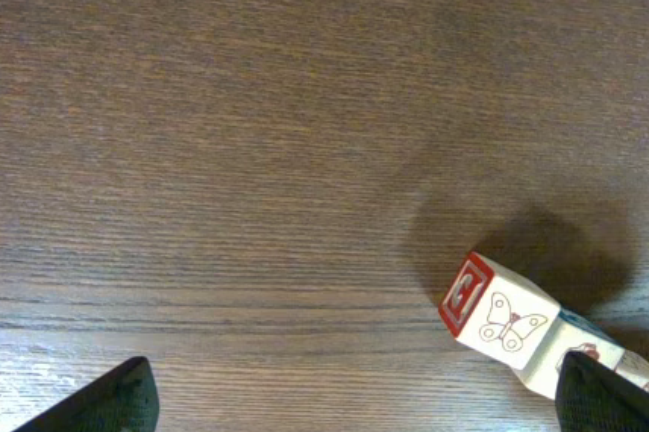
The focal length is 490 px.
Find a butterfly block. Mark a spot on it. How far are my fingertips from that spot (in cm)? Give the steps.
Where the fingertips would meet: at (356, 381), depth ~ 9.5 cm
Butterfly block: at (499, 313), depth ~ 18.2 cm
Forward = object depth - fingertip depth = 18.2 - 9.5 = 8.7 cm
Right of the fingertips ~ 5.2 cm
Down from the fingertips ~ 0.5 cm
Distance = sqrt(forward**2 + right**2 + down**2) = sqrt(8.7**2 + 5.2**2 + 0.5**2) = 10.1 cm
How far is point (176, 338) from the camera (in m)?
0.204
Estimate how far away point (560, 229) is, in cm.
21.0
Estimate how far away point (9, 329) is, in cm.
19.7
